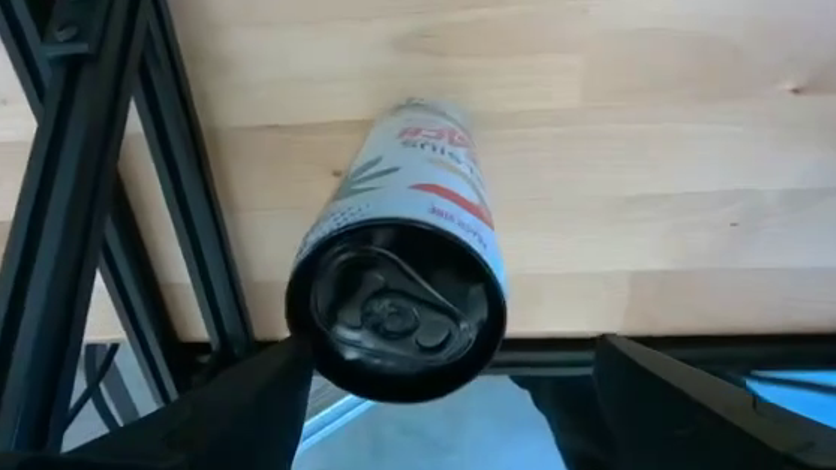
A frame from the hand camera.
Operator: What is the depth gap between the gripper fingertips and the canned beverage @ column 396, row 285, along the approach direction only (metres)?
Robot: About 0.014 m
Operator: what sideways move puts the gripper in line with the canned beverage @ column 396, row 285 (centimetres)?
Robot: 1.2 cm to the left
